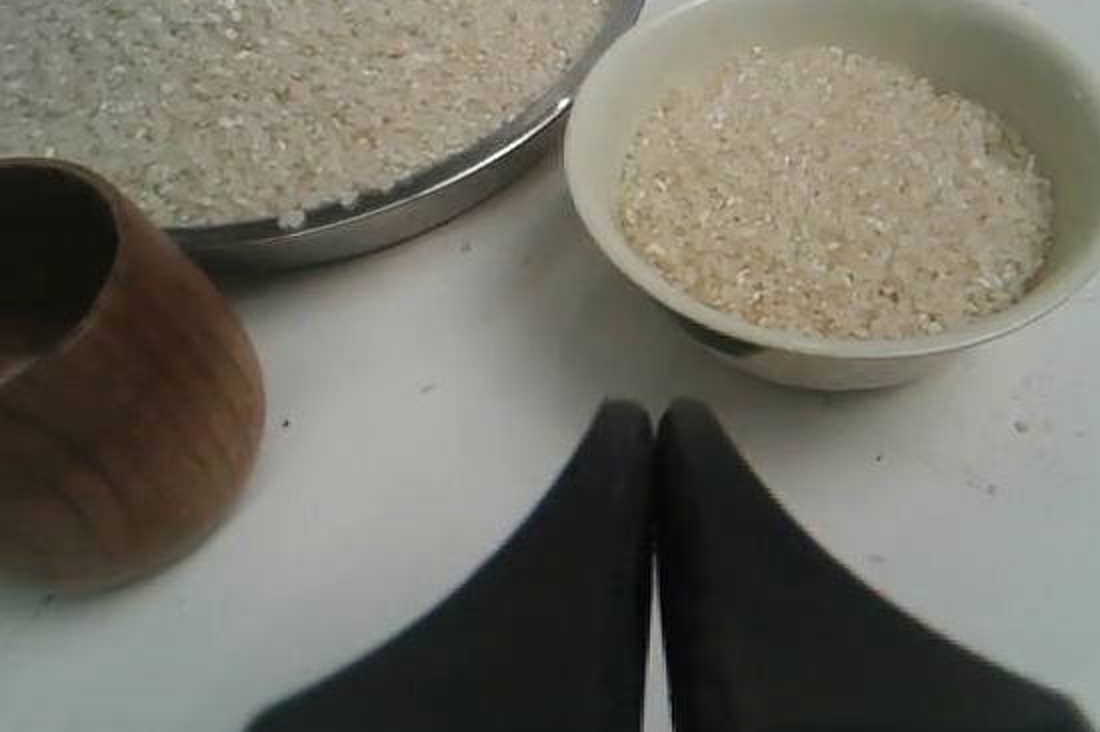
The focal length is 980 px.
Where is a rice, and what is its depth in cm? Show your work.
Position in the image: (821, 195)
Edge pixels: (634, 136), (1043, 261)
Apparent span = sqrt((1043 - 634)**2 + (261 - 136)**2) = 428 px
Physical span ~ 10.4 cm
Distance = focal length * physical span / apparent span = 980 * 10.4 / 428 = 23.8 cm
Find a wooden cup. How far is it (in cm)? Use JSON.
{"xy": [131, 375], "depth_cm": 18.5}
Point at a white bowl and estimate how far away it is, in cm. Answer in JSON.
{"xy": [985, 51], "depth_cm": 26.3}
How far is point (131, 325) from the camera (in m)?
0.185
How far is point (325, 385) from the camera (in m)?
0.261
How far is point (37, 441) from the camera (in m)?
0.176
